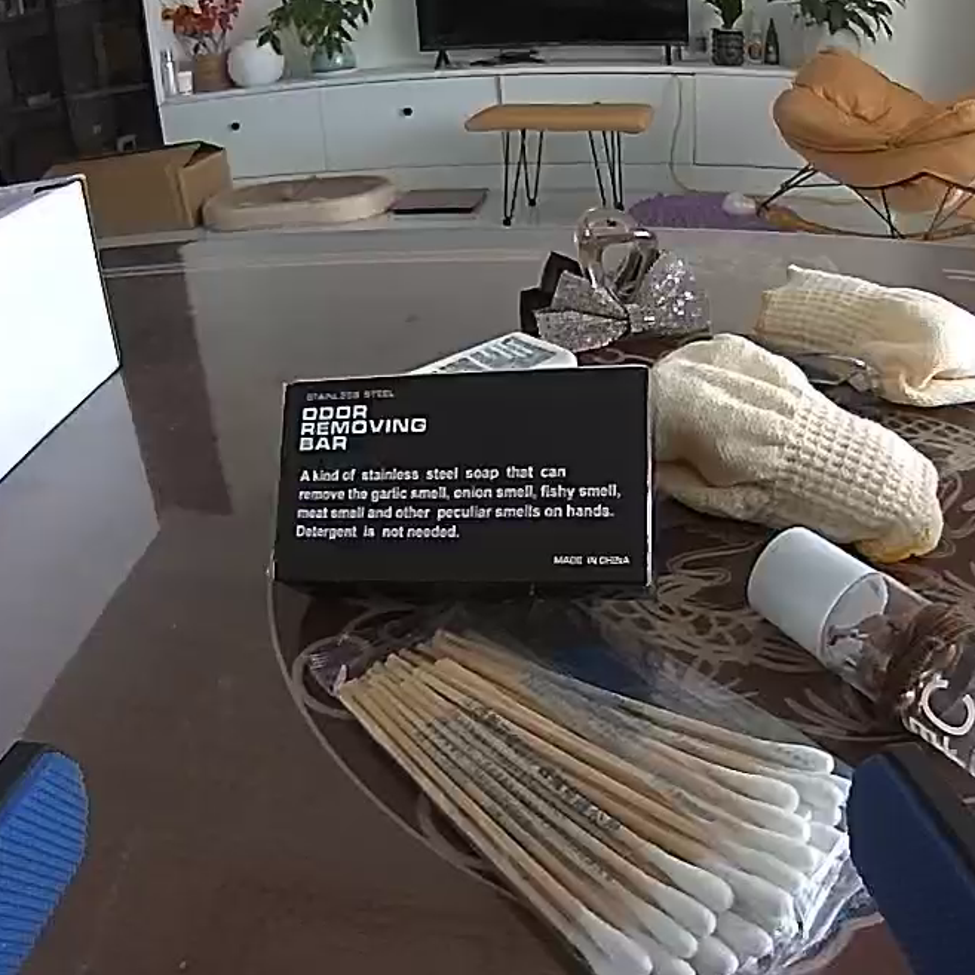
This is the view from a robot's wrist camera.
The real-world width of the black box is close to 5.9 cm.
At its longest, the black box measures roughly 10.0 cm.
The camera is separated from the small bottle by 19.0 cm.
